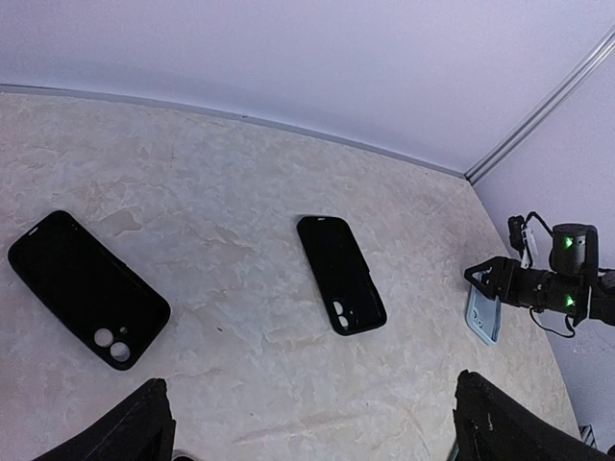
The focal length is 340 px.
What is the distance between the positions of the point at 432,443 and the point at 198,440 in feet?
0.86

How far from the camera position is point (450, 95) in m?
0.59

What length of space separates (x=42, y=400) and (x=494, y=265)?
1.878 ft

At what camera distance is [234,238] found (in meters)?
0.36

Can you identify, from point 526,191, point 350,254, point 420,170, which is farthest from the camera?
point 526,191

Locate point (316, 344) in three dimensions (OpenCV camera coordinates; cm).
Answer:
(0.8, 11.5, 33.2)

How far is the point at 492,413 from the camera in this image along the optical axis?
71mm

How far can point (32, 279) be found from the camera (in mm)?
216

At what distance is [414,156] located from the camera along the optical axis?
73.6cm

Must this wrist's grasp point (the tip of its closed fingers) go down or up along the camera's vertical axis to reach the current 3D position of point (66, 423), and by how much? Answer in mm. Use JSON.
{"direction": "down", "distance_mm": 92}

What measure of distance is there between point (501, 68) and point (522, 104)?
6.47 inches

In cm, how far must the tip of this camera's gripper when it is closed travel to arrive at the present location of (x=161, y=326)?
20.8

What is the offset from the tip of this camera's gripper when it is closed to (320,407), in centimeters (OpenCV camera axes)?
(1.0, 11.6, 19.7)

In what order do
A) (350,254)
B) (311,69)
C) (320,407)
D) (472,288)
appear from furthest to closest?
(472,288) → (311,69) → (350,254) → (320,407)

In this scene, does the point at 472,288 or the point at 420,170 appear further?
the point at 420,170

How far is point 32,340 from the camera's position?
197 millimetres

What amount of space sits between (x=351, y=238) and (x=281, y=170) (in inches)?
5.20

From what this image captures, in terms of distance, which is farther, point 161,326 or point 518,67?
point 518,67

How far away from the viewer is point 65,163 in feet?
0.97

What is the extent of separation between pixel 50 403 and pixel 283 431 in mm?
197

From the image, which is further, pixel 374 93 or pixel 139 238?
pixel 374 93

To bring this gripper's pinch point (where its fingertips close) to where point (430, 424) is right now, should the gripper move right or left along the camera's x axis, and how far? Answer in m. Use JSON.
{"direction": "right", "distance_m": 0.141}

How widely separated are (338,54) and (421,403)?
19.29 inches

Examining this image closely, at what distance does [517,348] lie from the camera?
1.681 feet

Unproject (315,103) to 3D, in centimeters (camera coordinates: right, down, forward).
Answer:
(1.2, -21.4, 54.1)

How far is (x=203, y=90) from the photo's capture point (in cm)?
45.8

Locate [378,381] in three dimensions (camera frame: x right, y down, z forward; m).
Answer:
(0.075, 0.164, 0.339)
